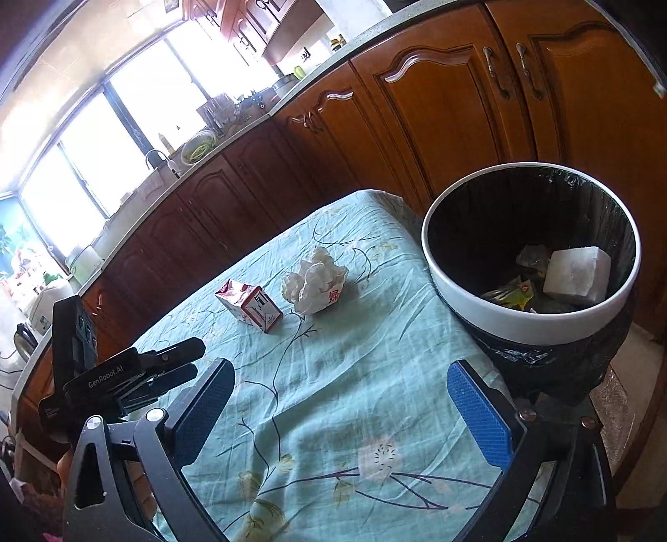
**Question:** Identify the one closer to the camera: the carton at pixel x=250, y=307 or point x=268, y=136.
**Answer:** carton at pixel x=250, y=307

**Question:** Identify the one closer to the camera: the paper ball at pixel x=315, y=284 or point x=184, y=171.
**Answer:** paper ball at pixel x=315, y=284

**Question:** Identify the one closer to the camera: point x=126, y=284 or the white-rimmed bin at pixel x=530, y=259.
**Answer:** white-rimmed bin at pixel x=530, y=259

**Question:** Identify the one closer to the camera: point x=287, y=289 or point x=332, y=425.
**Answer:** point x=332, y=425

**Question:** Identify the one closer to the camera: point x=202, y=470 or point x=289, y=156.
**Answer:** point x=202, y=470

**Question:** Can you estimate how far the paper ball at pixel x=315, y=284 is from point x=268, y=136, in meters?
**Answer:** 1.444

